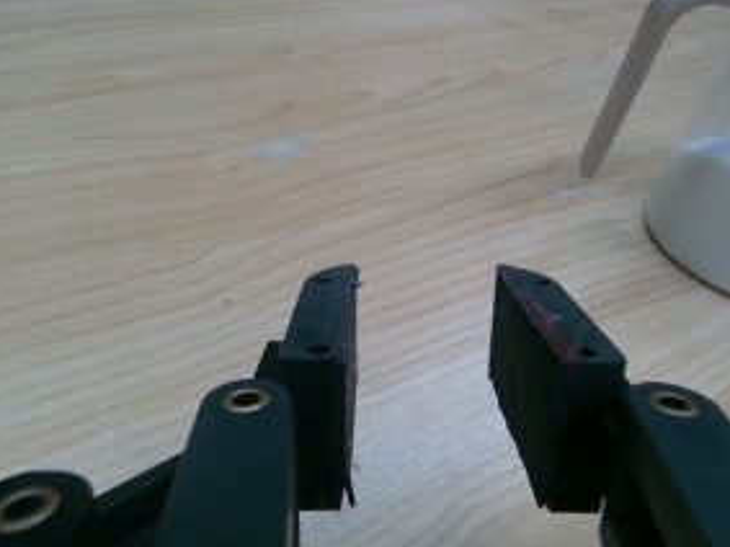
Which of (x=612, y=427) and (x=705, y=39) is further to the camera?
(x=705, y=39)

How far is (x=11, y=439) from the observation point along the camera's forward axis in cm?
14.1

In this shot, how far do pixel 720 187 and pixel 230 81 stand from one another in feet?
0.750

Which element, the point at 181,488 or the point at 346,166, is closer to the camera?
the point at 181,488

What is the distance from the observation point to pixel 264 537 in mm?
50

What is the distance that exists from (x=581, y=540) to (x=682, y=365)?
0.071m

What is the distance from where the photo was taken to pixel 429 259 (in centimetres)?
20.0

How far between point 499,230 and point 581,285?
37mm

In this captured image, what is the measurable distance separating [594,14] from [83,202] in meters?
0.373

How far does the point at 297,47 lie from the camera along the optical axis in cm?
32.9

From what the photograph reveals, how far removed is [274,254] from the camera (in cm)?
19.8

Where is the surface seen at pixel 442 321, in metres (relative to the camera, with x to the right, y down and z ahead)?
(0.025, 0.015, 0.179)

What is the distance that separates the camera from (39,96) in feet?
0.885

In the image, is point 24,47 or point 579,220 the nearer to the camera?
point 579,220

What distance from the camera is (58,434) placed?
0.143 m

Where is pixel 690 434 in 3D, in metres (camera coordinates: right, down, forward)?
(0.036, 0.018, 0.062)

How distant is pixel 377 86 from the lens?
11.72 inches

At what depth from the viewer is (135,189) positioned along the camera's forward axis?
0.221 meters

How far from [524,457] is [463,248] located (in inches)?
4.91

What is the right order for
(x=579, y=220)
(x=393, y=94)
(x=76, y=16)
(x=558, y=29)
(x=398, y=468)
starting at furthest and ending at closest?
(x=558, y=29), (x=76, y=16), (x=393, y=94), (x=579, y=220), (x=398, y=468)

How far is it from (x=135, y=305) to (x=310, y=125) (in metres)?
0.127

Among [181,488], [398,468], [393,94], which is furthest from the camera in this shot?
[393,94]

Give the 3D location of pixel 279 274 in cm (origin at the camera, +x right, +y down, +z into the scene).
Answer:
(-2.9, 0.0, 19.0)
